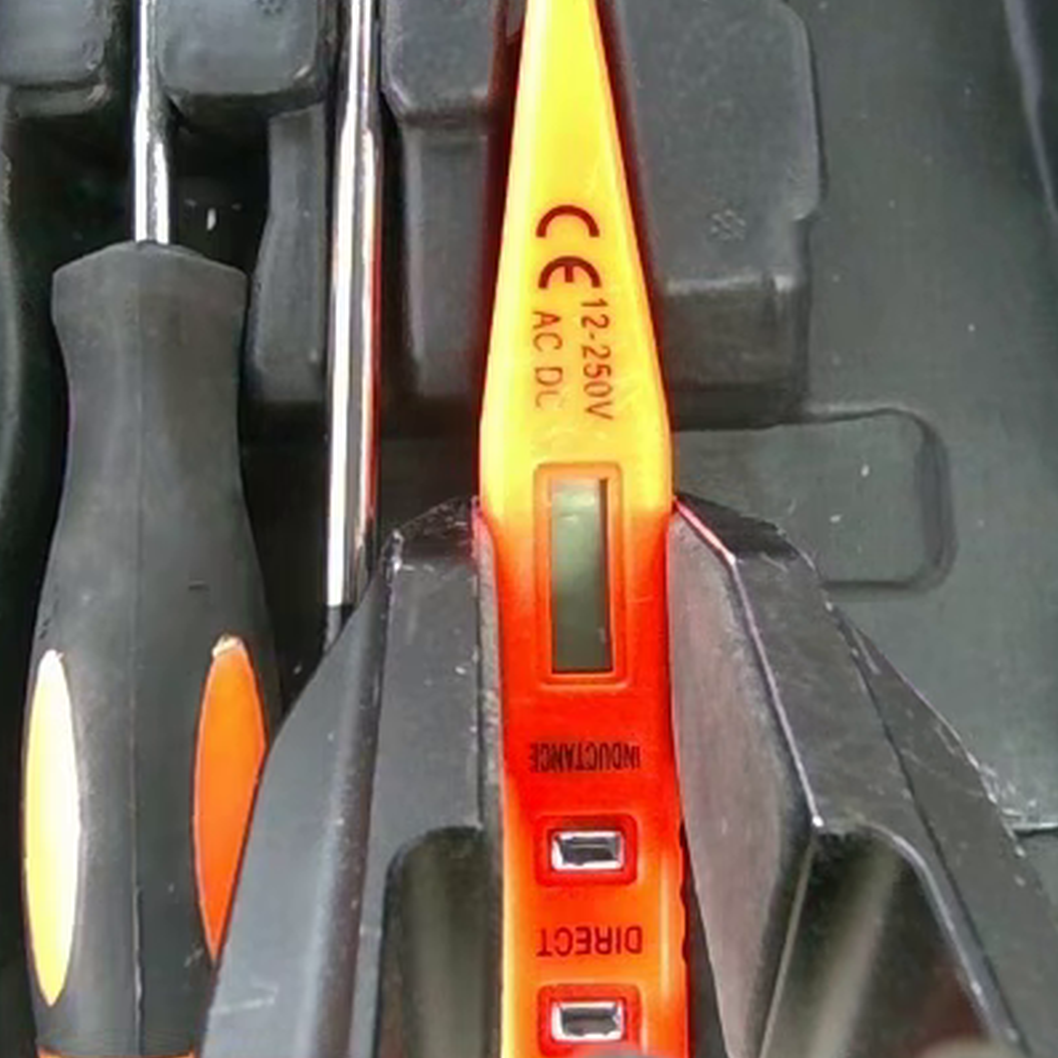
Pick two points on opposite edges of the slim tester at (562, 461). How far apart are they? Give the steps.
Physical size ≈ 1.7 cm
Opposite edges: (482, 464), (671, 458)
Size in pixels = √((671 − 482)² + (464 − 458)²) = 189 px
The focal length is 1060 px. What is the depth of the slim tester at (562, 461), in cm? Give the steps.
Distance from the camera = focal length × physical size / size in pixels = 1060 × 1.7 / 189 = 9.5 cm
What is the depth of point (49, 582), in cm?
10.0
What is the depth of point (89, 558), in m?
0.098
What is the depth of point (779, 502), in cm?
11.5
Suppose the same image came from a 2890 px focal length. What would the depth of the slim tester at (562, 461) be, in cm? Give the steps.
Distance from the camera = focal length × physical size / size in pixels = 2890 × 1.7 / 189 = 26.0 cm
